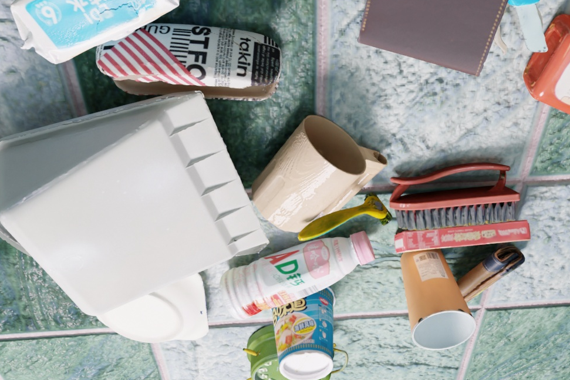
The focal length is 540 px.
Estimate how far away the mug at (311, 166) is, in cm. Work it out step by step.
Edge pixels: (349, 134), (275, 227)
Real size across the line of sight ≈ 13.1 cm
Size in pixels = √((349 − 275)² + (227 − 134)²) = 119 px
Distance from the camera = focal length × real size ÷ size in pixels = 540 × 13.1 ÷ 119 = 59.4 cm
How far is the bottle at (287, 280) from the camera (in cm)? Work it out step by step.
Edge pixels: (227, 297), (371, 245)
Real size across the line of sight ≈ 19.8 cm
Size in pixels = √((371 − 227)² + (297 − 245)²) = 153 px
Distance from the camera = focal length × real size ÷ size in pixels = 540 × 19.8 ÷ 153 = 69.9 cm
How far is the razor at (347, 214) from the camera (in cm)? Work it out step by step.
Edge pixels: (297, 236), (392, 215)
Real size across the line of sight ≈ 10.9 cm
Size in pixels = √((392 − 297)² + (236 − 215)²) = 97 px
Distance from the camera = focal length × real size ÷ size in pixels = 540 × 10.9 ÷ 97 = 60.7 cm
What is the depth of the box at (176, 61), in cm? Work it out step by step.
Edge pixels: (95, 56), (280, 67)
Real size across the line of sight ≈ 17.5 cm
Size in pixels = √((280 − 95)² + (67 − 56)²) = 185 px
Distance from the camera = focal length × real size ÷ size in pixels = 540 × 17.5 ÷ 185 = 51.1 cm
